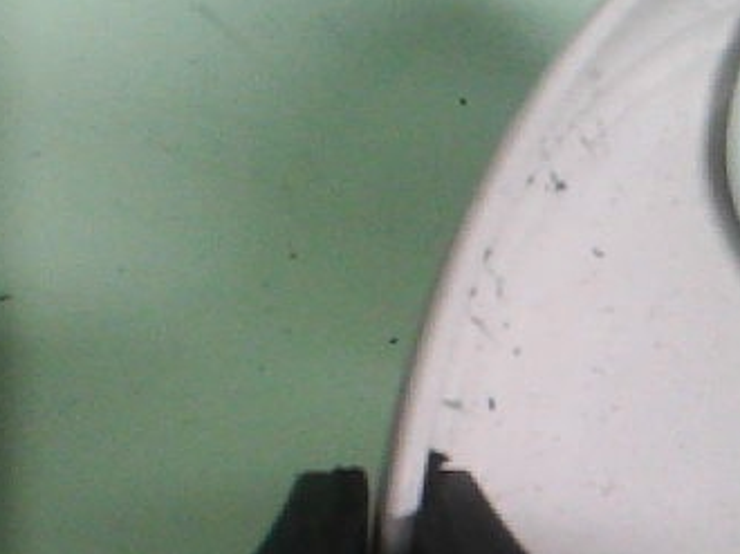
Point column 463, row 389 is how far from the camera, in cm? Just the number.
13.6
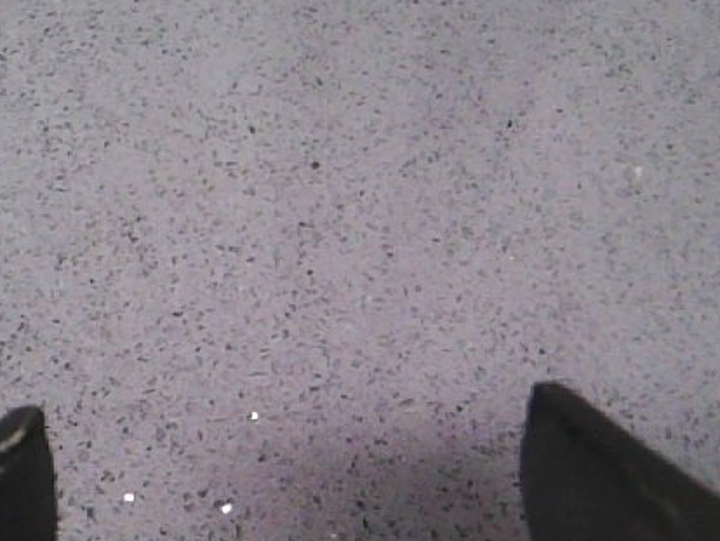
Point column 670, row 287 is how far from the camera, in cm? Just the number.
29.2
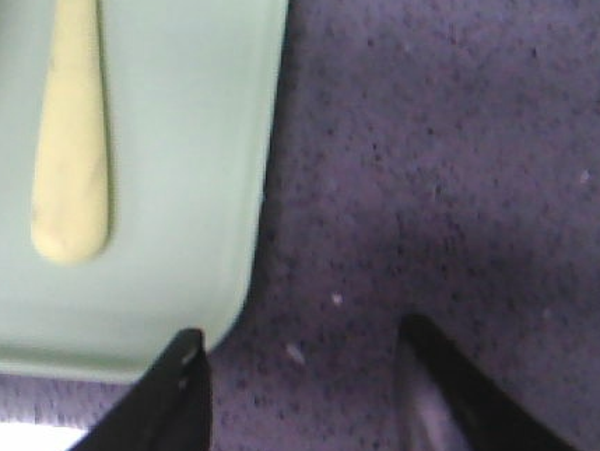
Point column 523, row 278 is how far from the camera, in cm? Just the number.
23.8
